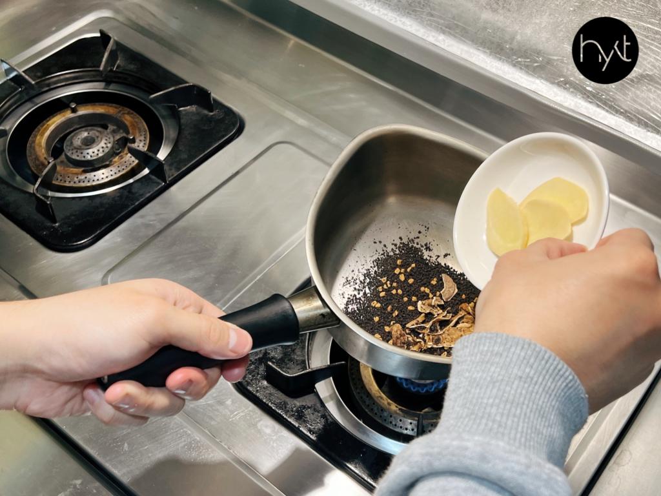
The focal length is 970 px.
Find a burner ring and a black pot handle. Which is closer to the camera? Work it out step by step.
Burner ring: pixel (90, 155), depth ≈ 80.1 cm
Black pot handle: pixel (249, 318), depth ≈ 62.3 cm
Compare the depths: 62.3 < 80.1
Closer to the camera: black pot handle
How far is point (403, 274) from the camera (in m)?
0.739
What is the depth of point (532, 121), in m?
0.813
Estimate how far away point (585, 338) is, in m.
0.549
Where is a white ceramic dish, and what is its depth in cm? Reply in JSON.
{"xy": [518, 184], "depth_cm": 69.4}
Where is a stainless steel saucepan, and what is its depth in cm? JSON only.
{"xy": [345, 244], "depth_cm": 75.6}
